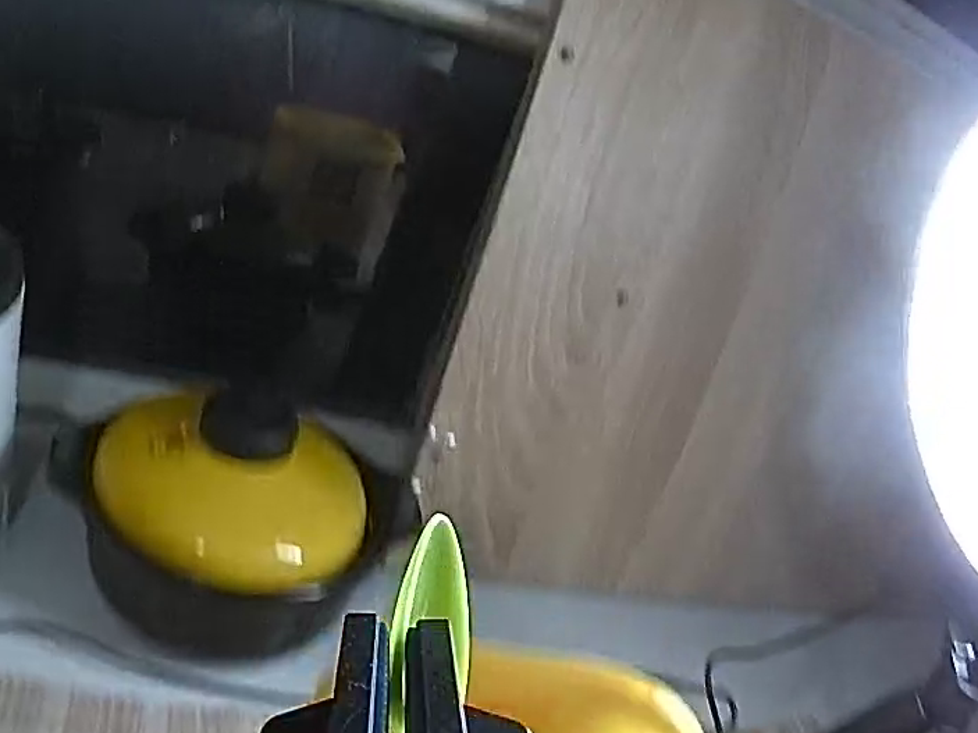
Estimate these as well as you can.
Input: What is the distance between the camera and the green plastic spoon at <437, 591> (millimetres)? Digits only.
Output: 137
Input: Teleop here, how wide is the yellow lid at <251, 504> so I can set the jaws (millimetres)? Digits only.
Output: 95
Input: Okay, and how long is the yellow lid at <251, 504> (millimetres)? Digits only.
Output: 141
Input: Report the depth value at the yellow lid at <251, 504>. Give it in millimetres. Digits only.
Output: 399
